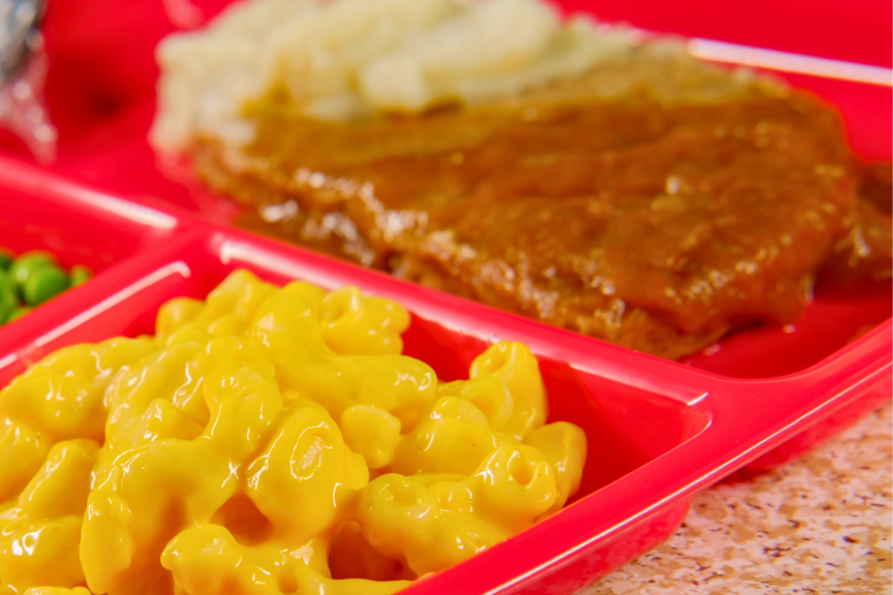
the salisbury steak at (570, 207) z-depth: 27 cm
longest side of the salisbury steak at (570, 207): 11 cm
